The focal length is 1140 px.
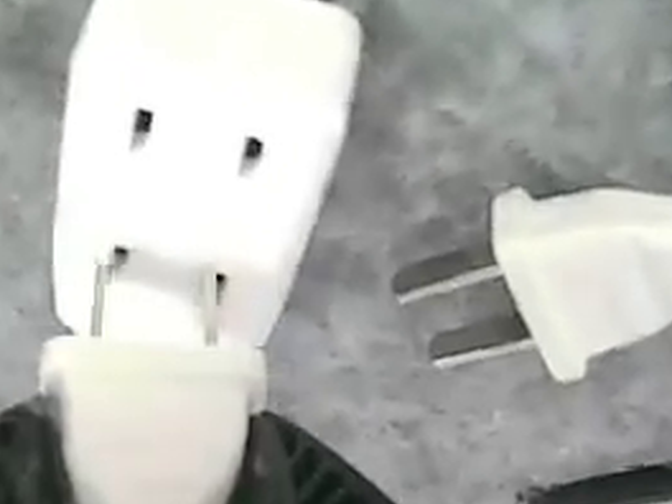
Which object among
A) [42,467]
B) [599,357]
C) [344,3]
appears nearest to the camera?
[42,467]

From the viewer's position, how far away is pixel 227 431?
0.128m

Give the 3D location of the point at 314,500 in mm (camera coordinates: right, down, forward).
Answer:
(-2, 26, 119)

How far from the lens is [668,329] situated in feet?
0.543

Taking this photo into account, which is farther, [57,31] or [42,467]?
[57,31]

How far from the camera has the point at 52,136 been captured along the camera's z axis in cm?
15.5

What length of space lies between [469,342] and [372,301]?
1.5cm

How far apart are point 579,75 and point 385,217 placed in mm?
32

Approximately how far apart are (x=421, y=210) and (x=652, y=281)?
31 mm

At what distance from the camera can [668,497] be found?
179 millimetres

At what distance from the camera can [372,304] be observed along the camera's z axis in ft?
0.548

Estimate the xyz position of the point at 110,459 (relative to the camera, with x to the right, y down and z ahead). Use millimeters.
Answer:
(-25, 23, 124)

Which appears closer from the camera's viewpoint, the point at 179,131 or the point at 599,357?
the point at 179,131

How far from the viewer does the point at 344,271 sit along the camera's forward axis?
164mm

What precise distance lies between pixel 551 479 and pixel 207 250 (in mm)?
76

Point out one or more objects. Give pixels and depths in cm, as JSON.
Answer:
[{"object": "white two-prong plug", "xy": [146, 469], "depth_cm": 12.4}, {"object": "white outlet socket", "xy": [202, 141], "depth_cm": 13.2}]

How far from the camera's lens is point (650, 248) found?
146 mm

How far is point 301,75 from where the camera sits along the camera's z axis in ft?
0.425
